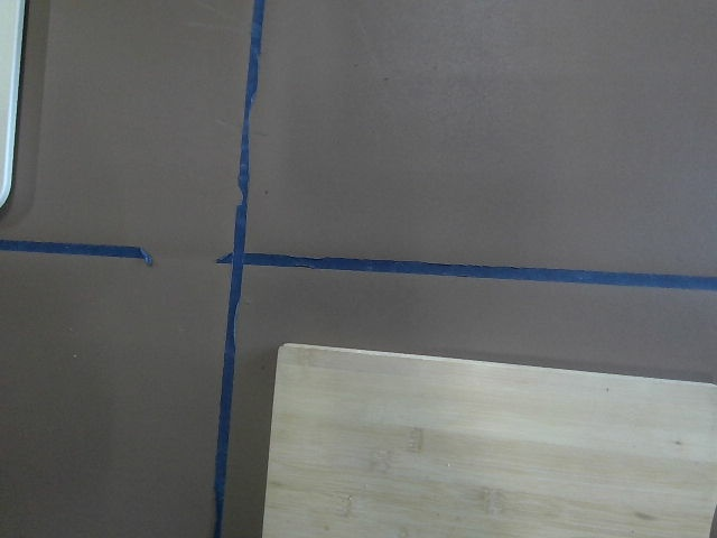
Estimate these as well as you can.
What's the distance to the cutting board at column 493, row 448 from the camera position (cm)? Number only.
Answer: 39
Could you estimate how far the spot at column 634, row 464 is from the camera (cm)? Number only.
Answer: 38
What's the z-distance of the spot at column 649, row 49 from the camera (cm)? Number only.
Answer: 41
